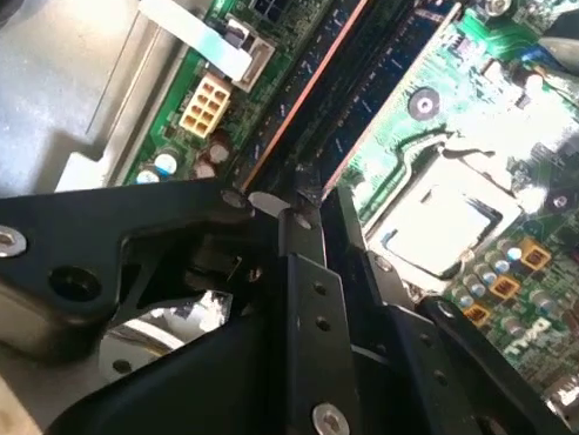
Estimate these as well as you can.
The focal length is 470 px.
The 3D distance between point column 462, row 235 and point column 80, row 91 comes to 16.2 cm.
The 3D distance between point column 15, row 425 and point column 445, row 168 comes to 15.8 cm.
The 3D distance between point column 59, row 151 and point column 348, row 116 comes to 11.8 cm.
